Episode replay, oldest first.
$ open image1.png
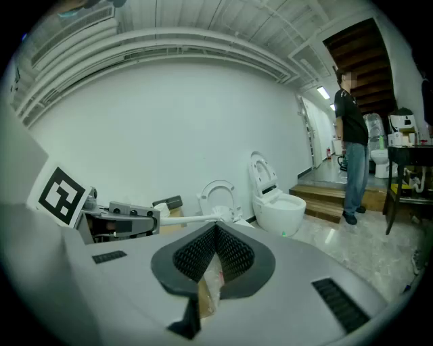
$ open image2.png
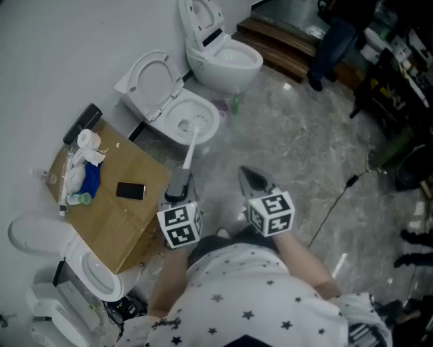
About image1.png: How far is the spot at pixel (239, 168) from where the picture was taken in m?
About 1.30 m.

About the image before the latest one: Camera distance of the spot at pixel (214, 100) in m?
About 1.17 m.

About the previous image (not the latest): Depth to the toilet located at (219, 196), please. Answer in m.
About 0.89 m.

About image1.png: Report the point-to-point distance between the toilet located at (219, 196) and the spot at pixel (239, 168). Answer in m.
About 0.56 m.

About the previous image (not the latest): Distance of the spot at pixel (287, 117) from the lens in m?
About 1.73 m.

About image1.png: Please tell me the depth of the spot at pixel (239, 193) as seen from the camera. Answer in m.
About 1.31 m.

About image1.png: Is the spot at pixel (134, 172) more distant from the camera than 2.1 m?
No.

